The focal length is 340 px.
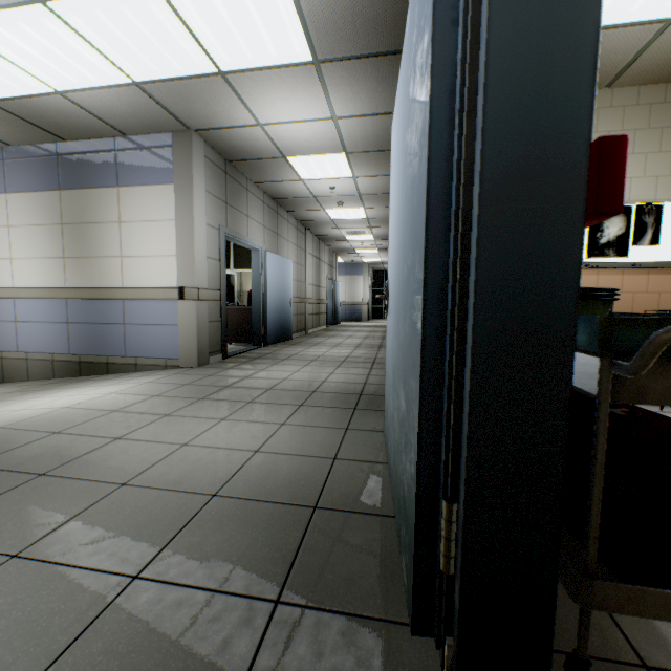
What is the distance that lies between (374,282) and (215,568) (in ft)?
70.6

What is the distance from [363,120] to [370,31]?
1.39m

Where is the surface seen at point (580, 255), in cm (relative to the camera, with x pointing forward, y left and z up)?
(67, -49, 16)

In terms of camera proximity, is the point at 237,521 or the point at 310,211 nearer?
the point at 237,521

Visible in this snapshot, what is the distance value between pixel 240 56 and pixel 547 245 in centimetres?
381

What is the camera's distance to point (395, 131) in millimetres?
1787

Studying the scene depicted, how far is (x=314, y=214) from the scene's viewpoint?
28.9ft

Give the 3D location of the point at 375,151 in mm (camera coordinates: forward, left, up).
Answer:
(5195, -625, 2849)

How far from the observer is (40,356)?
17.6 ft

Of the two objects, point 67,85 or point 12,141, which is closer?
point 67,85

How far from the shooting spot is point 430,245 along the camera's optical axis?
817mm

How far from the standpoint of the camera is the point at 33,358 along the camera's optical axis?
5402 mm

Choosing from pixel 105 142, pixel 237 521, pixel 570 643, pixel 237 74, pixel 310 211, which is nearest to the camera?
pixel 570 643

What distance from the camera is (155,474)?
181 cm

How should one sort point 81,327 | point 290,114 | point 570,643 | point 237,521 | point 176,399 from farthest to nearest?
point 81,327 > point 290,114 > point 176,399 > point 237,521 > point 570,643

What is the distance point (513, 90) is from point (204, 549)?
5.42 ft

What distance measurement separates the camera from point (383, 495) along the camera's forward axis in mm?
1638

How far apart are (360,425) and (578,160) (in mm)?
2218

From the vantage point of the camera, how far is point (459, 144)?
2.50ft

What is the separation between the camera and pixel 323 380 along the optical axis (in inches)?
163

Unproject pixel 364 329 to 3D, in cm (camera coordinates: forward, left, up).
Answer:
(1290, -111, 22)

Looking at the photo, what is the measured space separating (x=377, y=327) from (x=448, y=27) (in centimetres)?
1355

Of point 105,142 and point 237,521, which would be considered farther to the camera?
point 105,142
